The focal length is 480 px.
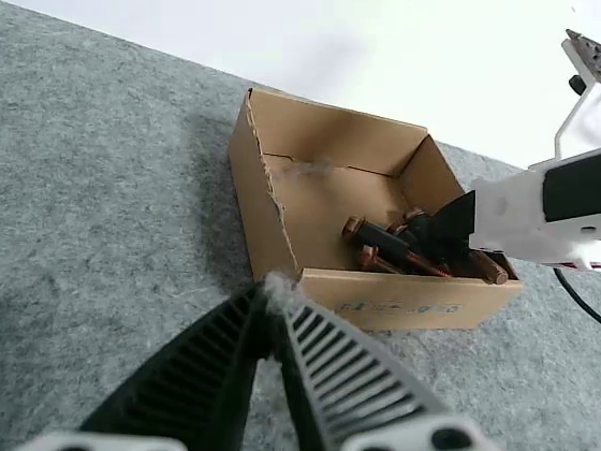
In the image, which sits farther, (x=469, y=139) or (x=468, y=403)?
(x=469, y=139)

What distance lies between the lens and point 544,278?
388 mm

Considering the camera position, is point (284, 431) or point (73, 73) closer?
point (284, 431)

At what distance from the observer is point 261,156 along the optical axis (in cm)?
27.7

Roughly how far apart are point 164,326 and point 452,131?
0.38 meters

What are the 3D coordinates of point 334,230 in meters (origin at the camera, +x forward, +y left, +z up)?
(0.325, -0.023, -0.003)

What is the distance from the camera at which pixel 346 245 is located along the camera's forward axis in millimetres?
320

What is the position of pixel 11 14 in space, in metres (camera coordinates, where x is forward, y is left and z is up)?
(0.353, 0.211, 0.154)

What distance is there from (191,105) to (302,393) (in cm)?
30.7

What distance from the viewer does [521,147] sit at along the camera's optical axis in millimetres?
521

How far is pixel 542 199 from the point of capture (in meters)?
0.24

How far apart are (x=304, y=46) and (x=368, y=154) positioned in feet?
0.39

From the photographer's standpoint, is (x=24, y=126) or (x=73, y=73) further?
(x=73, y=73)

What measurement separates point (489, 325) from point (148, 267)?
0.22m

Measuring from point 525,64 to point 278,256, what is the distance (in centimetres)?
35.3

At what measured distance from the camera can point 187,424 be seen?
0.280 feet

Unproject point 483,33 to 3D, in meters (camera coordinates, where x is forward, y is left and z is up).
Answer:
(0.433, -0.163, 0.171)

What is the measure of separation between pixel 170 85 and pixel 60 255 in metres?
0.18

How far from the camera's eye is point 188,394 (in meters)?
0.09

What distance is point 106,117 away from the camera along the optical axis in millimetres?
316

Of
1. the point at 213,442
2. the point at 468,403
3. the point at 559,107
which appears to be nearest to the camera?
the point at 213,442

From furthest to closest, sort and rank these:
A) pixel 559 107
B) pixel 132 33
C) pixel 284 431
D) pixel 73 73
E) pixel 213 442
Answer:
1. pixel 559 107
2. pixel 132 33
3. pixel 73 73
4. pixel 284 431
5. pixel 213 442

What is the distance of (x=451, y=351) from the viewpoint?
29.0 centimetres
